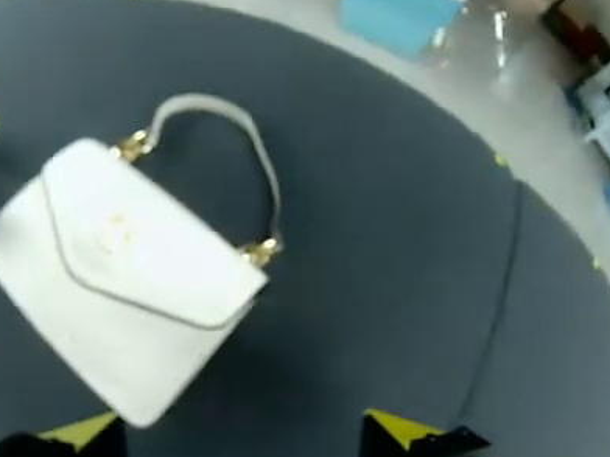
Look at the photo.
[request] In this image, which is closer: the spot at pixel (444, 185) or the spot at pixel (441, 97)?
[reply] The nearer one is the spot at pixel (444, 185).
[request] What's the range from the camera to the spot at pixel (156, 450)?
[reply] Roughly 19.7 cm from the viewpoint.
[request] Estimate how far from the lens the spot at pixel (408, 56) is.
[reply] Around 42.8 cm.
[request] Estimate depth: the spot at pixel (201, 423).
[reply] Roughly 21.4 cm.
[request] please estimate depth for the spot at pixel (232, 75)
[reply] Maybe 33.4 cm.
